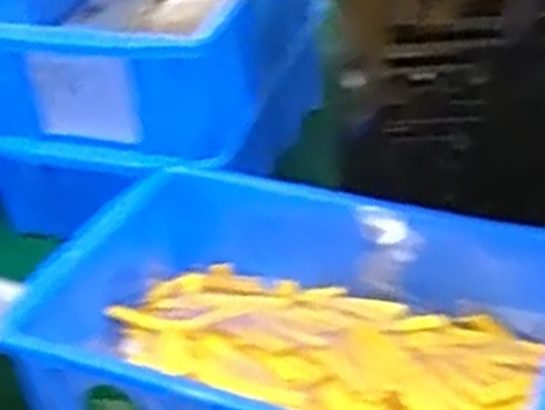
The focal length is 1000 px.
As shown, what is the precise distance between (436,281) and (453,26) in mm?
120

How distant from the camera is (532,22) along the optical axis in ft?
1.11

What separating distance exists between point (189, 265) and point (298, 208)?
0.06 meters

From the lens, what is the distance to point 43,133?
1.594 ft

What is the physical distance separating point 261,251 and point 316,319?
52 mm

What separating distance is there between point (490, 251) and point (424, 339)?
0.142ft

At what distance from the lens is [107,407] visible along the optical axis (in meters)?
0.36

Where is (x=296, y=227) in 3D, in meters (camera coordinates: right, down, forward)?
(0.010, 0.010, 0.435)

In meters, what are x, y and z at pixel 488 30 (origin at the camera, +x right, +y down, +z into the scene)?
(0.071, -0.057, 0.342)

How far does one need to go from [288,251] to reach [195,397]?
0.420ft

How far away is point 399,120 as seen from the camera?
1.313 feet

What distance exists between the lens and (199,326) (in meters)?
0.40

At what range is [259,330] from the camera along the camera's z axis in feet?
1.31

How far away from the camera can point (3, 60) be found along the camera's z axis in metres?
0.46

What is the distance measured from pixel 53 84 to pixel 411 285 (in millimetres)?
191

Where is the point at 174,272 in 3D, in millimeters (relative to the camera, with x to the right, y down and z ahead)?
(-44, 30, 445)

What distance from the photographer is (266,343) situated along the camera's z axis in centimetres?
39.3

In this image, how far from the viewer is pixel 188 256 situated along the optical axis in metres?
0.45
